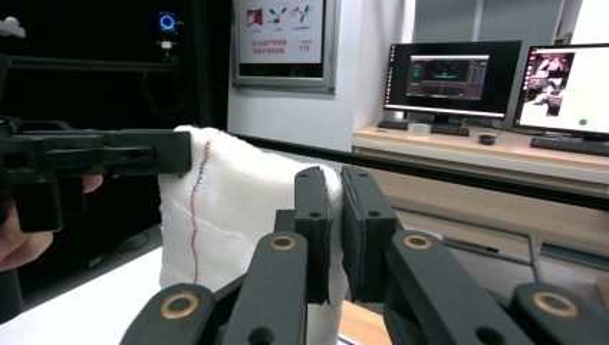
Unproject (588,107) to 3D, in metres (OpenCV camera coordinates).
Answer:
(1.167, -0.267, 1.273)

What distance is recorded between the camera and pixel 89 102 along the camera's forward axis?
130.1cm

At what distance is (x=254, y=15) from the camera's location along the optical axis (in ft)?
5.19

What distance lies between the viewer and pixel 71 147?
0.503 ft

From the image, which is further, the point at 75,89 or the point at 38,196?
the point at 75,89

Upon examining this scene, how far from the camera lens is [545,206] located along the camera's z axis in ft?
3.84

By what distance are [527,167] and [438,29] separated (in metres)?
0.98

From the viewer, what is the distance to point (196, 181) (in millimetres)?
177

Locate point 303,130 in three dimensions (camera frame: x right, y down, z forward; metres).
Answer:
(-0.001, -0.217, 1.613)

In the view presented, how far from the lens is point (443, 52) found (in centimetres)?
156.3

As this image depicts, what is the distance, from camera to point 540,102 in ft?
4.48

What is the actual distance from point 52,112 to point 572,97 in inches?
82.63

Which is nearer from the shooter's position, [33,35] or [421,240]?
[421,240]

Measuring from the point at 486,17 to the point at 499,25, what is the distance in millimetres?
74

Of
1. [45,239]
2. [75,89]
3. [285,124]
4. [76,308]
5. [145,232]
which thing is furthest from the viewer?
[145,232]

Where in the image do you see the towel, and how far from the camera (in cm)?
(231,209), 16.5 cm

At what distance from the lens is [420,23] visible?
1771 mm
